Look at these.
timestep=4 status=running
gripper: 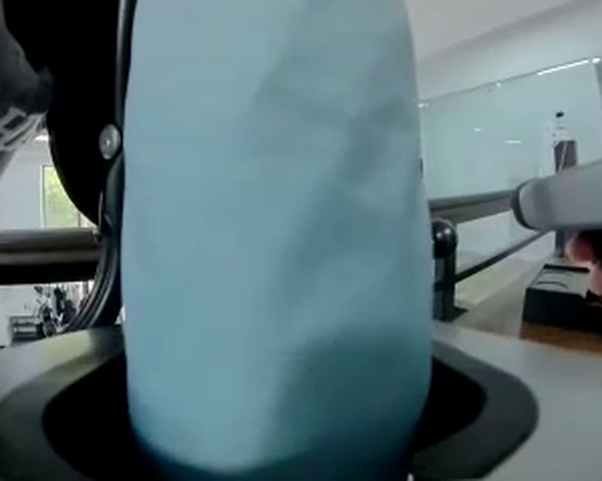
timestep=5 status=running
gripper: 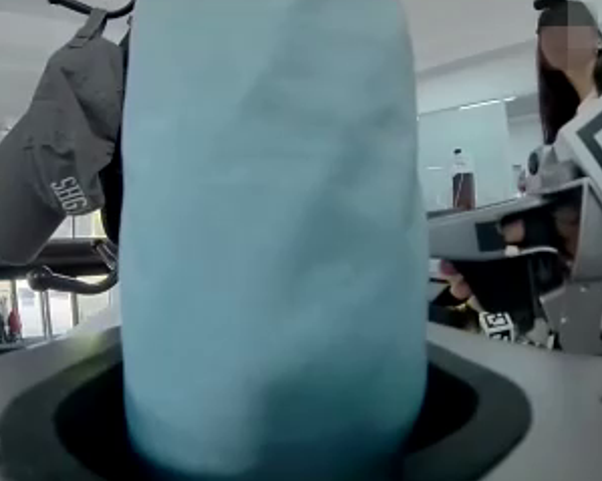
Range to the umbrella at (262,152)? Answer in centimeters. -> 5.7 cm
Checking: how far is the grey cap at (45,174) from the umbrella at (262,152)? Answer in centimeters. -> 28.7 cm
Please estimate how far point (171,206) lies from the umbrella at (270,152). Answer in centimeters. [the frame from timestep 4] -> 2.5 cm
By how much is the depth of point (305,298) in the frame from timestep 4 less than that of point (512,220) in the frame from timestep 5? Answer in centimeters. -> 10.5 cm
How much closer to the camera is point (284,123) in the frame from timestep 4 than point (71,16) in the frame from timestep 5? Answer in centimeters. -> 240.8 cm
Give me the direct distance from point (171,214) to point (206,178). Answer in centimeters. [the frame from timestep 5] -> 1.1 cm
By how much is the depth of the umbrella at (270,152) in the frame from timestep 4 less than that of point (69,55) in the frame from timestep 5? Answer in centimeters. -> 15.3 cm
